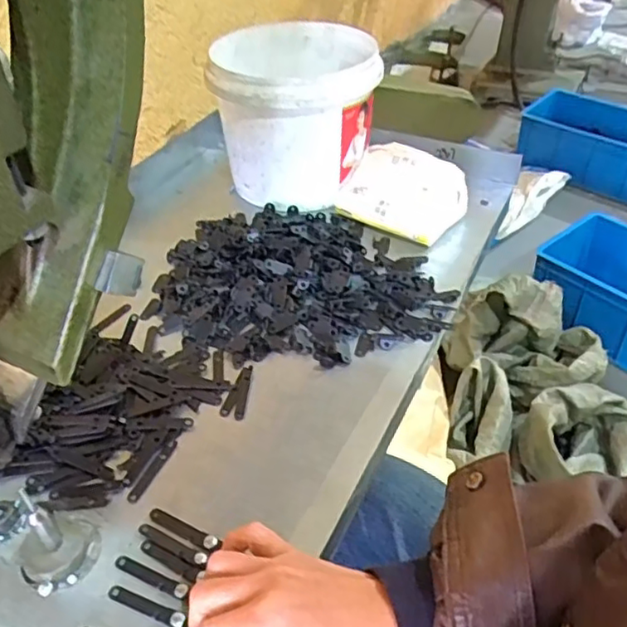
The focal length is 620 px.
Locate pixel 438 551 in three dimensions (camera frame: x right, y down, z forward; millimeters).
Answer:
(68, 129, 338)

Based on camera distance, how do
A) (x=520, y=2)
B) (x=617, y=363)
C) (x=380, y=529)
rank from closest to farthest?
(x=380, y=529)
(x=617, y=363)
(x=520, y=2)

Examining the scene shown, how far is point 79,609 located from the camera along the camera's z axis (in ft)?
1.234

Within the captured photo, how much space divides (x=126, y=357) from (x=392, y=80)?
4.634ft

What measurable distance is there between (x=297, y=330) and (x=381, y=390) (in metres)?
0.097

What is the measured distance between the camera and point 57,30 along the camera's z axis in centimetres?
27.3

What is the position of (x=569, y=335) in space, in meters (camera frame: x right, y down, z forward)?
(0.607, 0.052, 1.482)

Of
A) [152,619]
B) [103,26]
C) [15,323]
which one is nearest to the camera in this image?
[103,26]

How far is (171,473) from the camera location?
0.446 metres

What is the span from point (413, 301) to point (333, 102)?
0.729 ft

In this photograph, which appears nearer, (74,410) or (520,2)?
(74,410)

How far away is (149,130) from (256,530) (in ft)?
5.672

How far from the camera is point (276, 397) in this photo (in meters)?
0.500

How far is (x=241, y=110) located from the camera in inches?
25.21

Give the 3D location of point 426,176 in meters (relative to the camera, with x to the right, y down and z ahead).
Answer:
(0.114, -0.138, 0.627)

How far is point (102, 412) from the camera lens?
47.8 cm

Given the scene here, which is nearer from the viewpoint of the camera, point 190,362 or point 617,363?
point 190,362

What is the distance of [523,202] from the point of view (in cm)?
213.1

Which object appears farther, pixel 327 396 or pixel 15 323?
pixel 327 396

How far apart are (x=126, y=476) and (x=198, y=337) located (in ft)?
0.475

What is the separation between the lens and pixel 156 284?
61.4cm

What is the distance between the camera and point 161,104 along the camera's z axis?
1.892 m

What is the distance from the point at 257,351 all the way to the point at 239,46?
390mm
